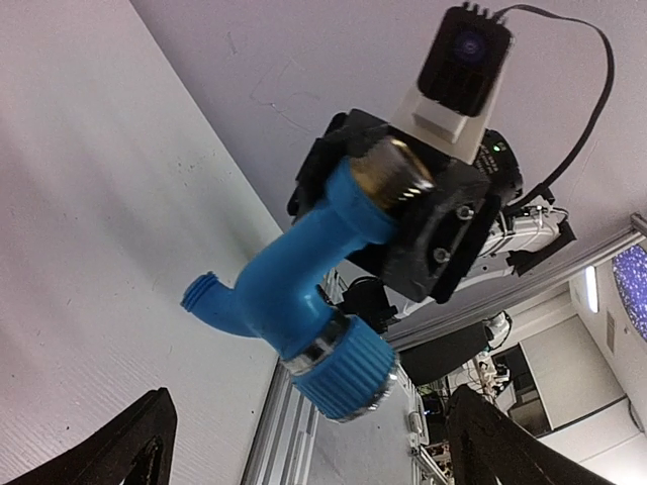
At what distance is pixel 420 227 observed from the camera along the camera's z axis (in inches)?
3.50

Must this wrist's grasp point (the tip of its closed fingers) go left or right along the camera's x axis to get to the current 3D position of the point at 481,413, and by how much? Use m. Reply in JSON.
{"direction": "right", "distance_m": 0.044}

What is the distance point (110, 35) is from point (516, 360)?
248.44 inches

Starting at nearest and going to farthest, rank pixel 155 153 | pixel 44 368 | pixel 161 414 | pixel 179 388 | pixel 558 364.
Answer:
1. pixel 161 414
2. pixel 44 368
3. pixel 179 388
4. pixel 155 153
5. pixel 558 364

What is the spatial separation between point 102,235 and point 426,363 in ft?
5.012

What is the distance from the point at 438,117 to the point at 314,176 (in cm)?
9.7

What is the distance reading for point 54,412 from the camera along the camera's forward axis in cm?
18.3

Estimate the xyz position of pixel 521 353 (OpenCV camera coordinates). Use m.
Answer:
(3.539, 2.006, 4.965)

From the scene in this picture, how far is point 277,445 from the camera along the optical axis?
36.6cm

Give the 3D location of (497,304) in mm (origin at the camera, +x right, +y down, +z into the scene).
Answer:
(415, 155, 699)

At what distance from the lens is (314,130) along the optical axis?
1.977ft

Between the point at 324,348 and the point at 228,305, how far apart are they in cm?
4.1

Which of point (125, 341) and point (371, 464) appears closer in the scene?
point (125, 341)

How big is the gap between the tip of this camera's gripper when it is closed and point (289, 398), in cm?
38.3

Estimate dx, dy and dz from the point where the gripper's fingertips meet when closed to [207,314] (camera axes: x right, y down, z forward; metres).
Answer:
(-0.045, -0.019, 0.042)

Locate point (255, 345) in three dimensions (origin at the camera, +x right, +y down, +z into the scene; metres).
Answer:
(-0.081, 0.147, 0.445)

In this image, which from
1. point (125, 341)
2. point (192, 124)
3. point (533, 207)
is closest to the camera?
point (125, 341)

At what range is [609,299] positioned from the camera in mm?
3203

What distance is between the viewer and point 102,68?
375 millimetres

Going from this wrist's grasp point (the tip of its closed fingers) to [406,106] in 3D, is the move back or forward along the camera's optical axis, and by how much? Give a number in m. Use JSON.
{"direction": "forward", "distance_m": 0.075}

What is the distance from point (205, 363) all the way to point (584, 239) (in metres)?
0.789

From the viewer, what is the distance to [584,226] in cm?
60.1

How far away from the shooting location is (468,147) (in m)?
0.167

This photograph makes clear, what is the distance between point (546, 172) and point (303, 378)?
0.670m

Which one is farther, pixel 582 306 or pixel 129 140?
pixel 582 306

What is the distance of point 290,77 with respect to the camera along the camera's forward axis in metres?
0.565

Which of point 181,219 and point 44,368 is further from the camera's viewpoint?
point 181,219
